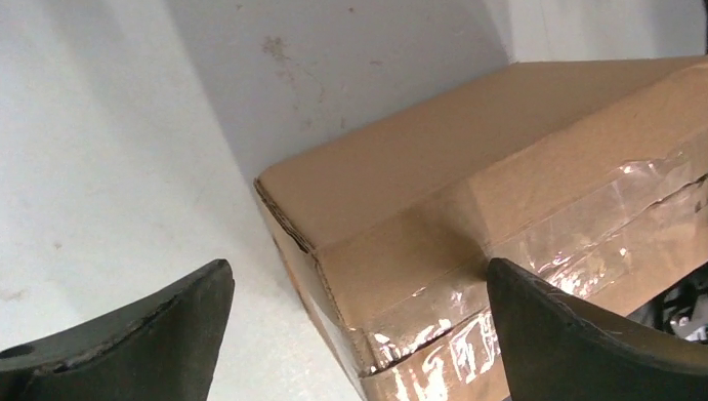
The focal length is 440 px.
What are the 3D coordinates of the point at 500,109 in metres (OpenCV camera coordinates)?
(0.065, -0.040, 0.194)

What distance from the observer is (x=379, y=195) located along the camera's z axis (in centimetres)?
15.0

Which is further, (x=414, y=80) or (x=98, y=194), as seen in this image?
(x=414, y=80)

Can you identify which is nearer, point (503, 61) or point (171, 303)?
point (171, 303)

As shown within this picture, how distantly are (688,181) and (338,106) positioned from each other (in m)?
0.165

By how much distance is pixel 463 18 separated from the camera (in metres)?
0.257

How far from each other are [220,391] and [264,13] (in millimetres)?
208

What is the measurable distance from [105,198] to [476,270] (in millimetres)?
172

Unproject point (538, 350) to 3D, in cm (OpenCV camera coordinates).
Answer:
(4.4, 3.6, 10.2)

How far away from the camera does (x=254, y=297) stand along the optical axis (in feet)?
0.819

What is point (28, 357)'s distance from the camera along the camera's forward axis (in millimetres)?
71

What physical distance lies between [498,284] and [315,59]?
15.3 centimetres

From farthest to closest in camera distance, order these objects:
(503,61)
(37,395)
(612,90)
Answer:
(503,61) → (612,90) → (37,395)

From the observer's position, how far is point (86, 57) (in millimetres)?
194

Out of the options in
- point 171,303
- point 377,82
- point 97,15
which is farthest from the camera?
point 377,82

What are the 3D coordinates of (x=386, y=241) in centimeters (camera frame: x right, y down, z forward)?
(1.0, 1.2, 13.3)

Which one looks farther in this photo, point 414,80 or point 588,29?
point 588,29

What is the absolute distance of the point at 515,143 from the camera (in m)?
0.152

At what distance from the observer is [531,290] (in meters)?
0.108

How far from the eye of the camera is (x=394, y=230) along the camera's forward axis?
13.4 centimetres

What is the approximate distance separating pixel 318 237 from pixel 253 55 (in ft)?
0.407

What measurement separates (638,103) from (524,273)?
0.285 feet

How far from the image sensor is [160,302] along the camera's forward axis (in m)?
0.103
